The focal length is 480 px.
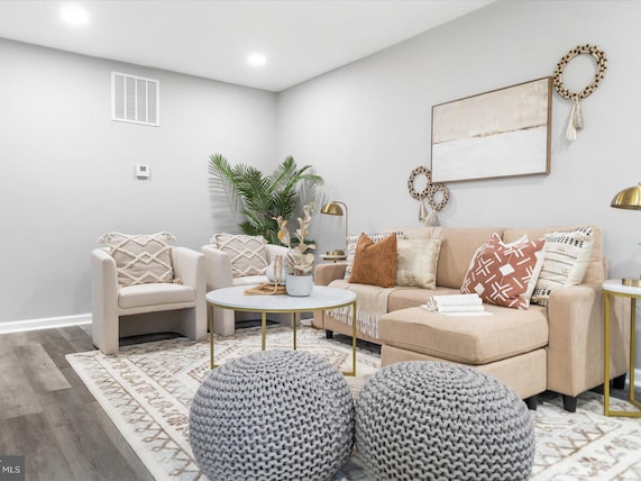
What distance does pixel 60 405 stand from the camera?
241 cm

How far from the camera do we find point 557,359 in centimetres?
243

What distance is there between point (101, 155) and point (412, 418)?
409cm

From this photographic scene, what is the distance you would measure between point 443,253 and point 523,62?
1.41 m

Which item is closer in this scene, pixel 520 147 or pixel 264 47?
pixel 520 147

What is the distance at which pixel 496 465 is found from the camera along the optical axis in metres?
1.43

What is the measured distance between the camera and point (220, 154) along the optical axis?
17.3 feet

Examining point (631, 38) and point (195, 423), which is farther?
point (631, 38)

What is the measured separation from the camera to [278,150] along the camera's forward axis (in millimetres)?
5745

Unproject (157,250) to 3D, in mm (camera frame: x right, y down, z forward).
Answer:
(-1367, 80, 3997)

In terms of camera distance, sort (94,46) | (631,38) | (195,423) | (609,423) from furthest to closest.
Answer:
(94,46) > (631,38) > (609,423) > (195,423)

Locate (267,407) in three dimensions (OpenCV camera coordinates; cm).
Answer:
(-17, 54, 155)

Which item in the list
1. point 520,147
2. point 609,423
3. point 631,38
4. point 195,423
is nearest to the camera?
point 195,423

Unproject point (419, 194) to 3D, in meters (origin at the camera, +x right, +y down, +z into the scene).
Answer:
(0.83, -0.38, 4.06)

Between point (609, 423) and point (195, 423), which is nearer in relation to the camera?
point (195, 423)

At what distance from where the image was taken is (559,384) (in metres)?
2.42

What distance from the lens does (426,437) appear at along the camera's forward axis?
4.77ft

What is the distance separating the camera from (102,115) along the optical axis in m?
4.54

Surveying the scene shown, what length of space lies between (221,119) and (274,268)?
297 centimetres

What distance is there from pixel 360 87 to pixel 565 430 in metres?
3.44

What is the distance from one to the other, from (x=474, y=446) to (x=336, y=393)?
0.47 m

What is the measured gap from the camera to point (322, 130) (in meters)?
5.10

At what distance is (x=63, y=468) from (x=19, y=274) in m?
2.94
